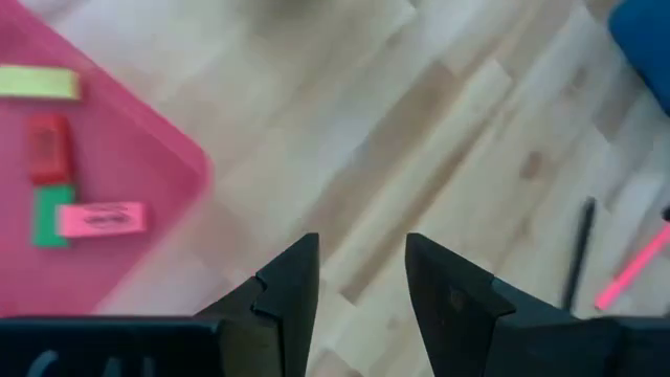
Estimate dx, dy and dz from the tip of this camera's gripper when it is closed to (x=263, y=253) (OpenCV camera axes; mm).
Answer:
(-69, 31, 160)

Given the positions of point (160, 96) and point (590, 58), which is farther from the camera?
point (590, 58)

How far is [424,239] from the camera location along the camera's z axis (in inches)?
3.88

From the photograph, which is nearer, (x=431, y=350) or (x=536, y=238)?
(x=431, y=350)

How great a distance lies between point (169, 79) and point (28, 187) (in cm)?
12.0

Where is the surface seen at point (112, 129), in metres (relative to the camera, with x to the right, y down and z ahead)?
(-0.163, -0.045, 0.244)

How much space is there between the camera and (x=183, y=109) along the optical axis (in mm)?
258

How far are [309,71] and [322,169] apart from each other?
0.275 feet

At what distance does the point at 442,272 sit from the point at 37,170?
0.262 metres

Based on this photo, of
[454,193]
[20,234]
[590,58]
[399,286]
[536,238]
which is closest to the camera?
[20,234]

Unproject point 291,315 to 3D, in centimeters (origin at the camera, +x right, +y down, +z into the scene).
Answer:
(-0.9, 2.4, 6.4)

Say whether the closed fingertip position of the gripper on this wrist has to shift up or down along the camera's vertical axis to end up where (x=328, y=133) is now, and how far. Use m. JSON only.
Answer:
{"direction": "up", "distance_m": 0.069}

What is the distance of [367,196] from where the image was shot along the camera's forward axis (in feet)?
0.974

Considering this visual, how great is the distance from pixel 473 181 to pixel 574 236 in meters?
0.138

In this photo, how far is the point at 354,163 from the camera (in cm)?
29.5

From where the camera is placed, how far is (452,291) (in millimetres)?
73

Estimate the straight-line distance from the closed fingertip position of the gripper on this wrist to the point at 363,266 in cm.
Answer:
18.9

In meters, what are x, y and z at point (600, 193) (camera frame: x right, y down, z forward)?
(0.294, 0.002, 0.375)

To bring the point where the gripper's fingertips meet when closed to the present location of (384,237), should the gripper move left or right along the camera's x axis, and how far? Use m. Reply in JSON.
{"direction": "right", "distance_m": 0.032}

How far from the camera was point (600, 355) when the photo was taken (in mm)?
39

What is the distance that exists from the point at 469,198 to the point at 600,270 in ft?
0.608

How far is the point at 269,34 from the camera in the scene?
28.1 centimetres

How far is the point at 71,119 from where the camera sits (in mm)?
237

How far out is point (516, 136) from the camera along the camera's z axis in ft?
1.139

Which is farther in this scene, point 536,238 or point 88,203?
point 536,238

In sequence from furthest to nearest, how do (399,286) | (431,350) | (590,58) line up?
(590,58) → (399,286) → (431,350)

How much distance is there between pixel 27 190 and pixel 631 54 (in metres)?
0.602
